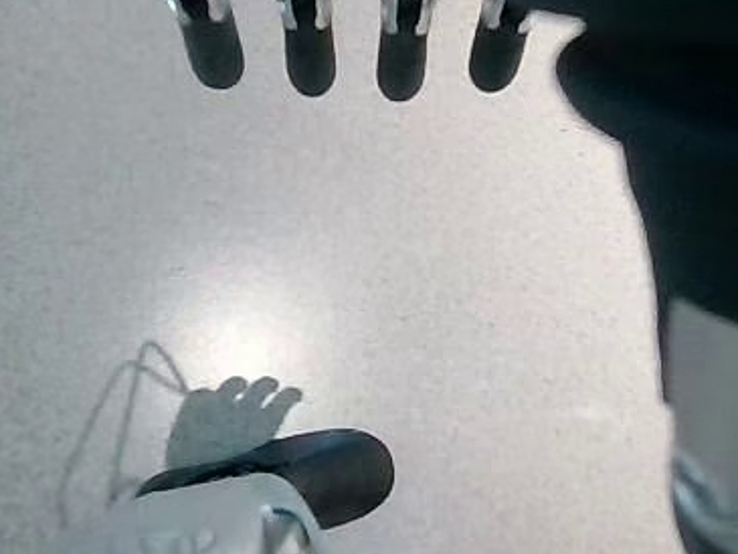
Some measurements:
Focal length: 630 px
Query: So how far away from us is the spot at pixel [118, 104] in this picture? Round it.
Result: Approximately 58cm.
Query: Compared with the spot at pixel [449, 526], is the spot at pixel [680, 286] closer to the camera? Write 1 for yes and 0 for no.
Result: 1
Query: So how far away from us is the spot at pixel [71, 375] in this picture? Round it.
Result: It's about 49cm away.
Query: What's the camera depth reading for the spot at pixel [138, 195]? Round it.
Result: 55cm or so.
